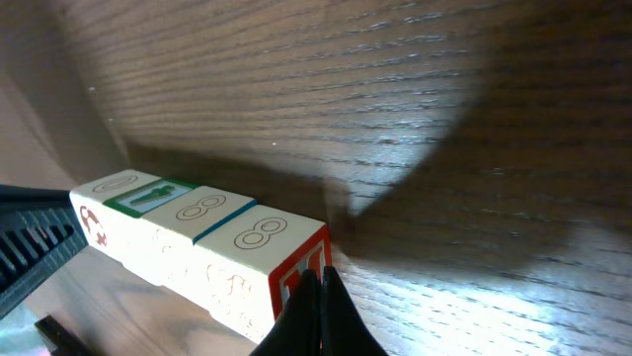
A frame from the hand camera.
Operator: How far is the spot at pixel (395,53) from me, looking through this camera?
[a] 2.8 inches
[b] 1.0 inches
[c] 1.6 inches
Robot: a
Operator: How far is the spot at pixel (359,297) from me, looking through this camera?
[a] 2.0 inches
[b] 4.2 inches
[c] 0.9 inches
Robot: b
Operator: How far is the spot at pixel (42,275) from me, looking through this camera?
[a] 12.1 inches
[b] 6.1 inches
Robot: b
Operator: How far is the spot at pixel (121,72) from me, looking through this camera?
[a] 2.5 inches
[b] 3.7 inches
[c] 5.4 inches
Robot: c
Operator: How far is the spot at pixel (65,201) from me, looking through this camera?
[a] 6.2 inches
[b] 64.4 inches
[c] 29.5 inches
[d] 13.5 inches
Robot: a
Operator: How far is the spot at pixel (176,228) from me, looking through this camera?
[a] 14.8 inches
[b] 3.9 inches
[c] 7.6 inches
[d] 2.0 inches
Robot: b
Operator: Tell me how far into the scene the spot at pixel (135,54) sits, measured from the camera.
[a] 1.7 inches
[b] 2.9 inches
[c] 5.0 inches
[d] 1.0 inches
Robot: c
